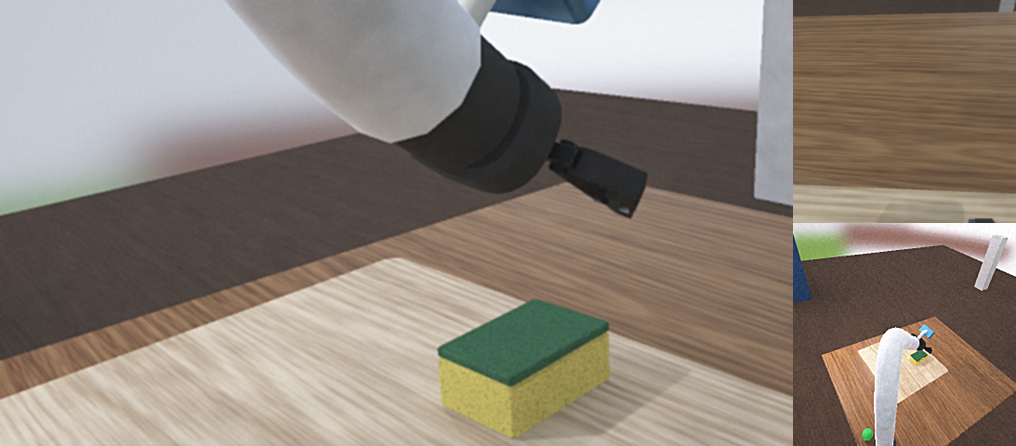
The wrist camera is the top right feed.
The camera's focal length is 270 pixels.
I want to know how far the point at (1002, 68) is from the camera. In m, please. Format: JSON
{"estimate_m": 0.325}
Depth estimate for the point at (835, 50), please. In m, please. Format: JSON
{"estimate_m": 0.370}
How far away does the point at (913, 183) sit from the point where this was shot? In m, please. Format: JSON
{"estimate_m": 0.245}
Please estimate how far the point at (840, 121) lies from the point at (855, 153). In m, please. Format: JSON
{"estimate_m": 0.045}
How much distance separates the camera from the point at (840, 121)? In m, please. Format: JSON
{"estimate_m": 0.292}
